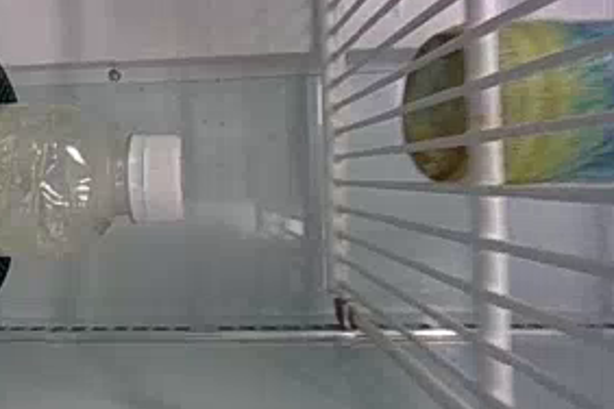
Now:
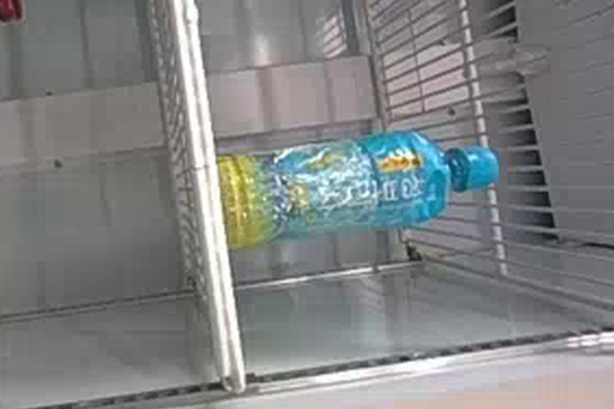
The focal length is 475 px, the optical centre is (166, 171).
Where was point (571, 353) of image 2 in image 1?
out of view
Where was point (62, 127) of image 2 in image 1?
[128, 4]
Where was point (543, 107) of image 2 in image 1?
out of view
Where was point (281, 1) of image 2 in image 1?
out of view
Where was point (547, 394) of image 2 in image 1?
out of view
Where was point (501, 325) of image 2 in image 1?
out of view
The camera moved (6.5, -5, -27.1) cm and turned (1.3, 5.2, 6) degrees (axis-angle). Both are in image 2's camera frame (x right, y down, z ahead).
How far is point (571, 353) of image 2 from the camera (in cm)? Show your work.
Match in image 1: out of view, so can't triangulate
Estimated depth ≈ 29.7 cm
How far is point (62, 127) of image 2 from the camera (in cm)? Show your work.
Match in image 1: (128, 4)
Lens distortion: small
With the camera's turn undone = (128, 4) rotated by (-1.3, -5.2, -6) degrees = (68, 21)
Shift in y = 21 − 127 = -106 px
Pixels from centre = 21 − 171 = -150 px
Depth = (focal length × move down − pixels from centre × move ahead) / shift = (475 × (-5) − (-150) × (-27.1)) / (-106) = (-2375 − 4065) / (-106) = -6440 / (-106) = 60.8 cm
